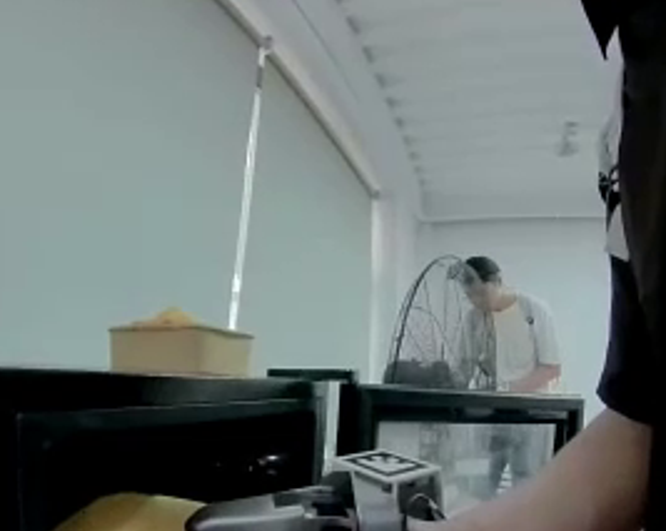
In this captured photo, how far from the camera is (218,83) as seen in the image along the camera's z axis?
1405 millimetres

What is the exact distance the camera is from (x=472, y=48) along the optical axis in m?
2.142

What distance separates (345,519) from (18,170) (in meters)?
0.932

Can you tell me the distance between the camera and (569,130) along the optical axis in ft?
8.938

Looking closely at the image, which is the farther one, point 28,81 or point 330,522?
point 28,81

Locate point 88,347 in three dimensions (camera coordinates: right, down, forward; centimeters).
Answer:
(-61.5, 18.4, 80.7)

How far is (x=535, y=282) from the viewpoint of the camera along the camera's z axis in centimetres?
355.2

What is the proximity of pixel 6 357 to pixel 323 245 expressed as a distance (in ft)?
5.761

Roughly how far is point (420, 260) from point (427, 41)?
2238 millimetres

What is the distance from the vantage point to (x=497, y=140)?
2.987m

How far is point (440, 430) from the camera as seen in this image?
426mm

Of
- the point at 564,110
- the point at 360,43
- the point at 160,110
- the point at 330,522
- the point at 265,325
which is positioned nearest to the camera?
the point at 330,522

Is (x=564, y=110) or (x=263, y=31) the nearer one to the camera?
(x=263, y=31)

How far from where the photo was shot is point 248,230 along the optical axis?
1.529 metres

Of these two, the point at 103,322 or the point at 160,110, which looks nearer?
the point at 103,322

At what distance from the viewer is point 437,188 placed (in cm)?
380.4

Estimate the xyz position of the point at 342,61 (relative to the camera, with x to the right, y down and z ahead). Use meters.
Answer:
(0.081, -1.114, 2.054)

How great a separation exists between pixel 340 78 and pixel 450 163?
158.7 centimetres

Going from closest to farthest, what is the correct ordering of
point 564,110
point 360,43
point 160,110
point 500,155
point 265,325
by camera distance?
1. point 160,110
2. point 265,325
3. point 360,43
4. point 564,110
5. point 500,155

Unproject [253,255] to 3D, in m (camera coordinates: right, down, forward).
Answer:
(-0.325, -0.048, 1.550)

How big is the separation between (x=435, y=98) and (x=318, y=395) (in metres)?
2.650

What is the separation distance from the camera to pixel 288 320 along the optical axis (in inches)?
70.60

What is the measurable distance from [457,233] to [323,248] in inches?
86.65
